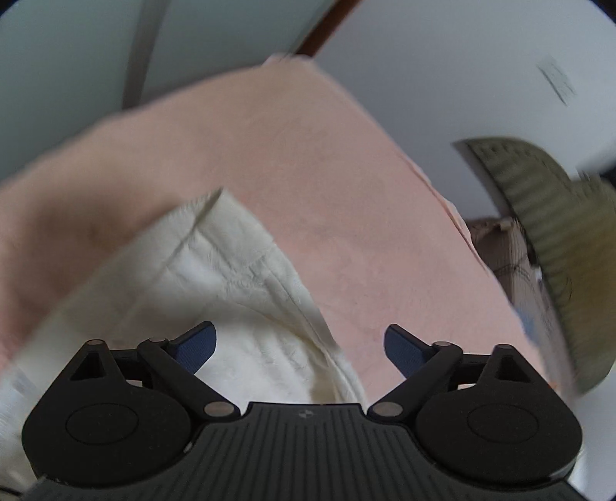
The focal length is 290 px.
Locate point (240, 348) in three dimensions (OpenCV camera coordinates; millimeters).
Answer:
(-44, 58, 178)

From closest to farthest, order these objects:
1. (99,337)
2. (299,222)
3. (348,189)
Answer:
1. (99,337)
2. (299,222)
3. (348,189)

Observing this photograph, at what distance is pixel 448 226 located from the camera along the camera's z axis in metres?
0.396

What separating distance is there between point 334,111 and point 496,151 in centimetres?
99.7

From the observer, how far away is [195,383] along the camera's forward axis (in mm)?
71

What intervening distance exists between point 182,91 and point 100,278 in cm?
17.8

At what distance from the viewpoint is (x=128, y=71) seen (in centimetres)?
41.2

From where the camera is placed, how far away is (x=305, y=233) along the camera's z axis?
0.236m

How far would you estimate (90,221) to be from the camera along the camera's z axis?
14.0 cm

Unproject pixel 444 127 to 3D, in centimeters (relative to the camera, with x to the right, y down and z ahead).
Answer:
(57.7, -55.9, 101.2)

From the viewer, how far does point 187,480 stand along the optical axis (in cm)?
3.7

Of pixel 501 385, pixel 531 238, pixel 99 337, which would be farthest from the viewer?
pixel 531 238

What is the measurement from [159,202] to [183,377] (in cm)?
13.8

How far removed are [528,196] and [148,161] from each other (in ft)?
4.408

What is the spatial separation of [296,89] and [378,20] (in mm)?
986

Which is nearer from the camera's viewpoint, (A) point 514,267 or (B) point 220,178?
(B) point 220,178

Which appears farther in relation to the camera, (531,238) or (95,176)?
(531,238)

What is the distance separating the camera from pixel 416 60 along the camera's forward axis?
889 mm

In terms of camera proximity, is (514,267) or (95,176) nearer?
(95,176)

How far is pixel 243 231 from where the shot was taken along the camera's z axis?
196mm

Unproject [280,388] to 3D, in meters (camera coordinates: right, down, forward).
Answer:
(-0.019, 0.089, 0.185)

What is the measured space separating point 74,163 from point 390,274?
29.2 centimetres

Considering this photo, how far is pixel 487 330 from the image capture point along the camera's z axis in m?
0.375
